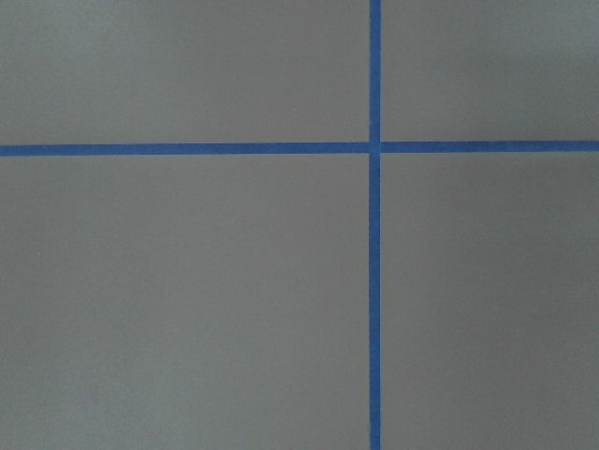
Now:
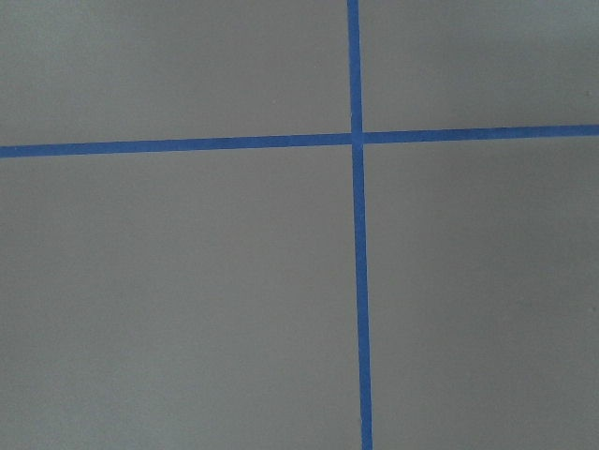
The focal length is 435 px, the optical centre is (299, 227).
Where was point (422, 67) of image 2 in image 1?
[441, 79]
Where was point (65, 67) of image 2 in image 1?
[95, 70]
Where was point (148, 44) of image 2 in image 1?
[174, 50]
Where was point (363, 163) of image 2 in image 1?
[380, 172]
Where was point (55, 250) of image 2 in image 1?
[78, 247]
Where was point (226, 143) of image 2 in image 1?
[247, 149]
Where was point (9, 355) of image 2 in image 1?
[30, 347]
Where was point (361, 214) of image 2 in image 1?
[376, 221]
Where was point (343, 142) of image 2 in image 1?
[360, 151]
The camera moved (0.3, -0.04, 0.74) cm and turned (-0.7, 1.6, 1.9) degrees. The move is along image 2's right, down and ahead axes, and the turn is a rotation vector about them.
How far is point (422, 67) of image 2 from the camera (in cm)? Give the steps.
In image 1: (441, 79)
Lens distortion: small
Without the rotation = (441, 79) rotated by (0.7, -1.6, -1.9) degrees = (423, 70)
Parallax in y = 70 - 67 = 3 px, too small to triangulate
Depth by eye ≈ 38.1 cm
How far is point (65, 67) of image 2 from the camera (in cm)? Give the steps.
In image 1: (95, 70)
Lens distortion: small
Without the rotation = (95, 70) rotated by (0.7, -1.6, -1.9) degrees = (74, 69)
Parallax in x = 74 - 65 = 9 px, too small to triangulate
Depth by eye ≈ 38.1 cm
